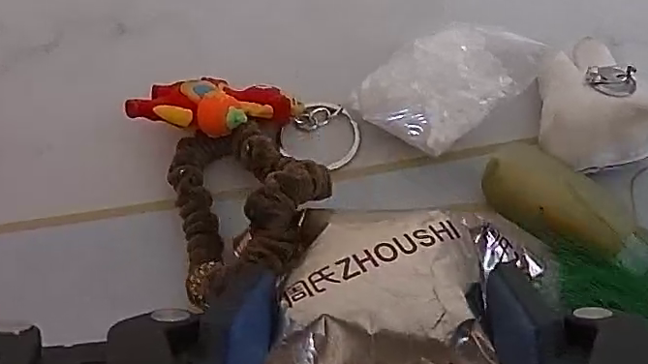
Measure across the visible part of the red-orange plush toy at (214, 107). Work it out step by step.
Actual size ≈ 4.9 cm
Edges: (150, 97), (291, 119)
Size in the image = sqrt((291 - 150)^2 + (119 - 97)^2) = 143 px
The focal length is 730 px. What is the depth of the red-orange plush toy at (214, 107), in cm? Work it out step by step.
Depth = focal length * actual size / size in the image = 730 * 4.9 / 143 = 25.0 cm
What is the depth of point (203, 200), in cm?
22.7
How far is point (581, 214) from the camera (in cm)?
21.8
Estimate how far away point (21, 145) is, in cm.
24.6
